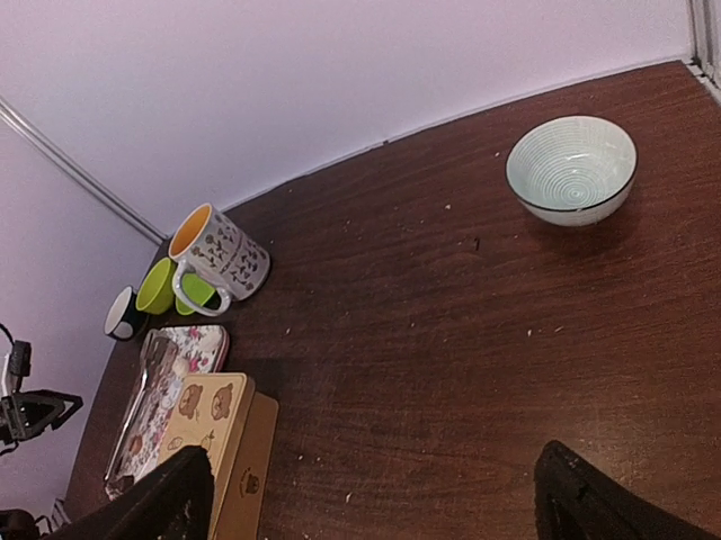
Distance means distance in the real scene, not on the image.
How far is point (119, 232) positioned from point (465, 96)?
2.876ft

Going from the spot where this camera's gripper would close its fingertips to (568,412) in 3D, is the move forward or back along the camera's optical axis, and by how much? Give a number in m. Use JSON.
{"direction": "forward", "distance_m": 0.132}

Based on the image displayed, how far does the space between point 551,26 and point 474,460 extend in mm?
468

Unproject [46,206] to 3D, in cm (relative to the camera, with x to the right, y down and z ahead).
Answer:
(-76.6, -14.7, 68.4)

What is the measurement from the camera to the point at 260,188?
71.3 centimetres

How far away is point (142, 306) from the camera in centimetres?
62.2

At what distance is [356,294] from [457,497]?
23.0 cm

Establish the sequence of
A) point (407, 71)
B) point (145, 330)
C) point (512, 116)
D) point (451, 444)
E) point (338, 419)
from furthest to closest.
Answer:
1. point (145, 330)
2. point (407, 71)
3. point (512, 116)
4. point (338, 419)
5. point (451, 444)

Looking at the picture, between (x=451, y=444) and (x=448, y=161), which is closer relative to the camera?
(x=451, y=444)

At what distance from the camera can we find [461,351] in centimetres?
29.9

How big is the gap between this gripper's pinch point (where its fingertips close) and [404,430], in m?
0.210

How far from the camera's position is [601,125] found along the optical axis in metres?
0.268

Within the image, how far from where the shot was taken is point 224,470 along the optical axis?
29.1 centimetres

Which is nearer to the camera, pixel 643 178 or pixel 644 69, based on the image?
pixel 643 178

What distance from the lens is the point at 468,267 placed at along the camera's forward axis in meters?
0.342

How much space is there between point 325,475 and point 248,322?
0.805ft

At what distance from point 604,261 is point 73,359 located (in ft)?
3.242

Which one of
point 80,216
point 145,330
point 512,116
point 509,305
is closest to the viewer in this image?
point 509,305

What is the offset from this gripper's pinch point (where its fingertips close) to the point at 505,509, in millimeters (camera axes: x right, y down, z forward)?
(92, 108, 118)

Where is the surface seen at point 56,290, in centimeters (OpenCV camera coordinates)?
(-71.9, 5.3, 68.4)

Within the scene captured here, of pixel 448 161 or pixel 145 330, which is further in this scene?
pixel 145 330

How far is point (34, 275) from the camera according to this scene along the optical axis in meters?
0.640

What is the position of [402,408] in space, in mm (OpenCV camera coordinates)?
(30, 116, 298)

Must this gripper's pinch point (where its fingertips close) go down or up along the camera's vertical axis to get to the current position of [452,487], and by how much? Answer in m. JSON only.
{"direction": "down", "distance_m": 0.103}

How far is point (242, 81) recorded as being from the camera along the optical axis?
0.516m

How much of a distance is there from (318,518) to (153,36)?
66.9 centimetres

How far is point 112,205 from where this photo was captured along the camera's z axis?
826 millimetres
